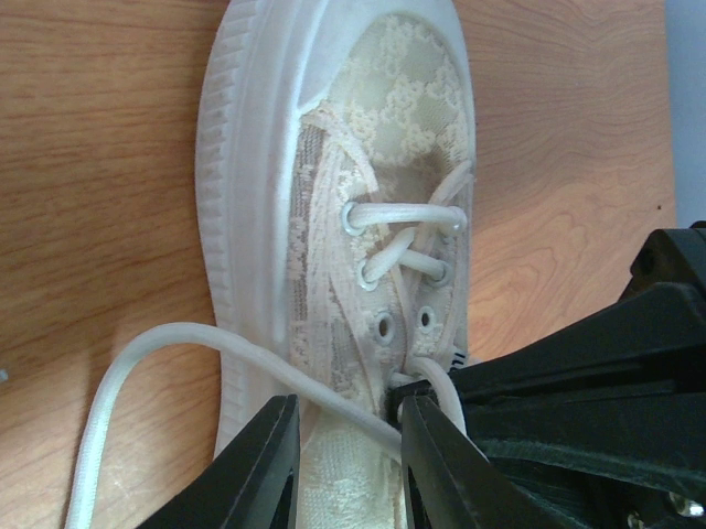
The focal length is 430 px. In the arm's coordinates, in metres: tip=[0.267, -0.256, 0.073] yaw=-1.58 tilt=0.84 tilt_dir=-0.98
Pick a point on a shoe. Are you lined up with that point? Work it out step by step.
Shoe: pixel (337, 138)
Going straight down, the gripper lands at: (334, 415)
Gap right in the image ≈ 0.006 m
Gap up in the image ≈ 0.067 m
Image right, in the arm's axes = (cos(yaw), sin(yaw)) = (cos(-1.58), sin(-1.58)) = (-0.009, -1.000)
Image up, in the arm's axes = (-sin(yaw), cos(yaw)) = (1.000, -0.009)
Move = gap right * image right + gap up * image up = 0.006 * (-0.009, -1.000) + 0.067 * (1.000, -0.009) = (0.067, -0.007) m
Target = tip + move = (0.267, -0.256) + (0.067, -0.007) = (0.334, -0.263) m
Length of the move = sqrt(0.067^2 + (-0.007)^2) = 0.067 m
Lined up (within 0.02 m)? 0.067 >= 0.02, so no
